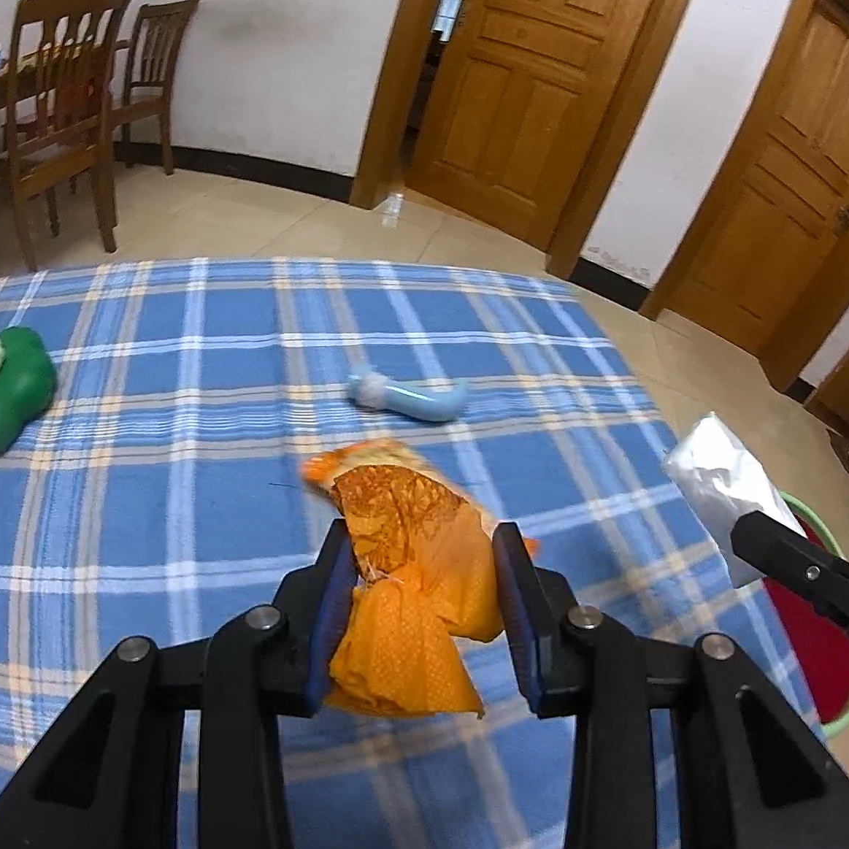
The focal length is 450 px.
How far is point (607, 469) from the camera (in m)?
0.27
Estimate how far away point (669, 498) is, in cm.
26.5
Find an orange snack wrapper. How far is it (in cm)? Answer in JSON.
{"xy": [421, 539], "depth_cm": 11.1}
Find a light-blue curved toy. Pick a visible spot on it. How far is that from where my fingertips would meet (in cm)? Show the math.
Where the fingertips would meet: pixel (429, 535), depth: about 13.1 cm
Light-blue curved toy: pixel (369, 387), depth: about 24.2 cm
Forward = object depth - fingertip depth = 24.2 - 13.1 = 11.1 cm
Right of the fingertips: about -3.3 cm
Down from the fingertips: about -5.1 cm
Total distance = sqrt(forward^2 + right^2 + down^2) = sqrt(11.1^2 + (-3.3)^2 + (-5.1)^2) = 12.7 cm
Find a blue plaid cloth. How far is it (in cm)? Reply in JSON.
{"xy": [153, 506], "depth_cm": 17.8}
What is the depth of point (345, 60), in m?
1.33
